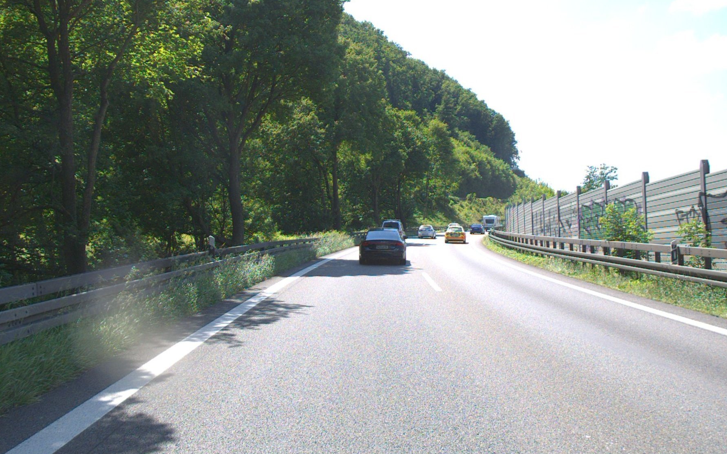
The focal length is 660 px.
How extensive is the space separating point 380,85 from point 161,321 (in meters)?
48.9

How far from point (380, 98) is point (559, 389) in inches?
2034

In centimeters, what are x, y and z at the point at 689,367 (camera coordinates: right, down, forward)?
(369, 152, 740)

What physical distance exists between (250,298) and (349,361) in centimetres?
687

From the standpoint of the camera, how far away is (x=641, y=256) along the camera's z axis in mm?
19787

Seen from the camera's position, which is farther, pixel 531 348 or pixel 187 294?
pixel 187 294

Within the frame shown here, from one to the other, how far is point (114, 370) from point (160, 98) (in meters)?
19.3

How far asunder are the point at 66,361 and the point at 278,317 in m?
4.97

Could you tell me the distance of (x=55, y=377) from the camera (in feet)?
20.1

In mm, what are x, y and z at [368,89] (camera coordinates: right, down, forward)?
(402, -11365, 56913)

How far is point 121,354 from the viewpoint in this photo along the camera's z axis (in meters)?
7.73

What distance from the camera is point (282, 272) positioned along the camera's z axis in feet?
69.2

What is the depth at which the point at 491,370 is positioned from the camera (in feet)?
23.2

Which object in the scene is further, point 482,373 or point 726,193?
point 726,193

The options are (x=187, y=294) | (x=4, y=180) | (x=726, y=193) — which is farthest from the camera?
(x=726, y=193)

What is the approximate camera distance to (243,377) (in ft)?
22.1

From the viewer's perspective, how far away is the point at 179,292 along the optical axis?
35.0 ft

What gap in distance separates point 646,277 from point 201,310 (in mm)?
11951

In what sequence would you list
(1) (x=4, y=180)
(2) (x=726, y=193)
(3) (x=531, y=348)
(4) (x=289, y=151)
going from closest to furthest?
(3) (x=531, y=348) → (1) (x=4, y=180) → (2) (x=726, y=193) → (4) (x=289, y=151)

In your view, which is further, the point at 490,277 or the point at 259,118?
the point at 259,118

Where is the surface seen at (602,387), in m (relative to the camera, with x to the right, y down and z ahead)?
(2.36, 1.52, 6.48)

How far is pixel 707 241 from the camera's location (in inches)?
691

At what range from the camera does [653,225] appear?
21036 mm
